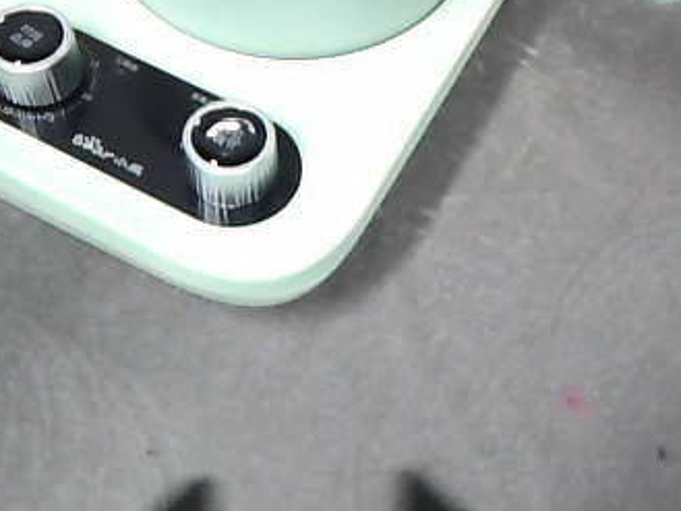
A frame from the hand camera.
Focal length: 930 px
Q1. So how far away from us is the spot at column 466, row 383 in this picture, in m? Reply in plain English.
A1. From the lens, the spot at column 466, row 383 is about 0.364 metres away.

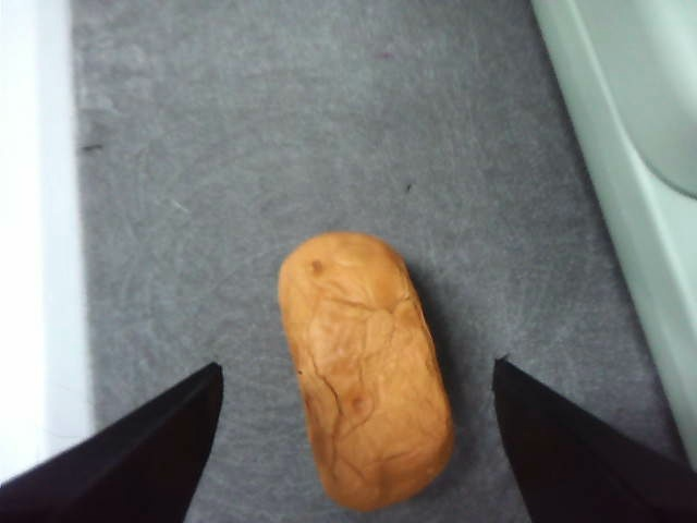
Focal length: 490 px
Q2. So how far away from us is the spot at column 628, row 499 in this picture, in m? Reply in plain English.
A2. From the lens, the spot at column 628, row 499 is about 0.070 metres away.

